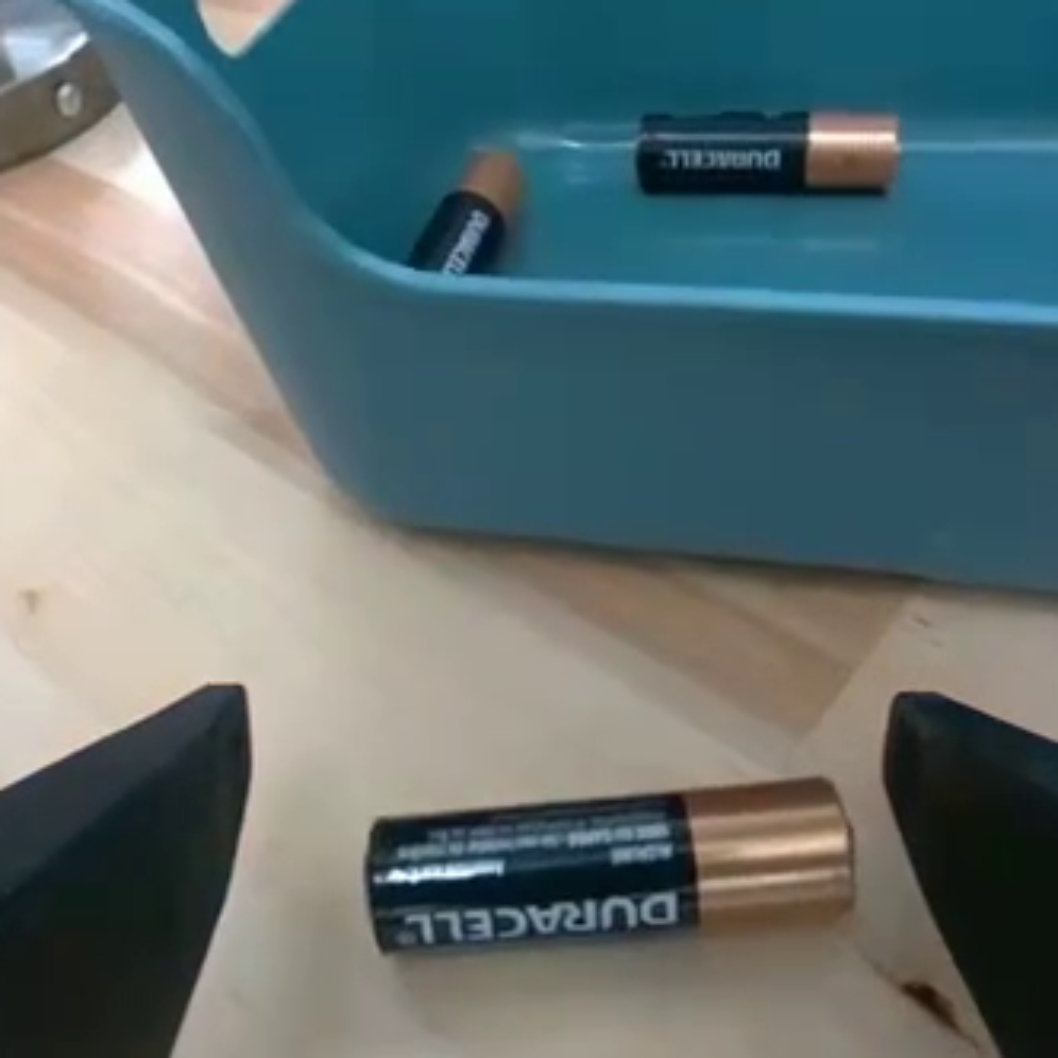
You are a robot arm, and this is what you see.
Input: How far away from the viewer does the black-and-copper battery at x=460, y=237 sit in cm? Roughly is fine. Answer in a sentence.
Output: The camera's distance to the black-and-copper battery at x=460, y=237 comes out to 17cm.
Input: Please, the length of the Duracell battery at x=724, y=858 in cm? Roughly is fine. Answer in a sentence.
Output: The true length of the Duracell battery at x=724, y=858, not its pixel size, is 5cm.
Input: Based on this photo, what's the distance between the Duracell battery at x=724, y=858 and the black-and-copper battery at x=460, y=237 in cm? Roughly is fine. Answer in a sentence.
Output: The distance of the Duracell battery at x=724, y=858 from the black-and-copper battery at x=460, y=237 is about 11cm.
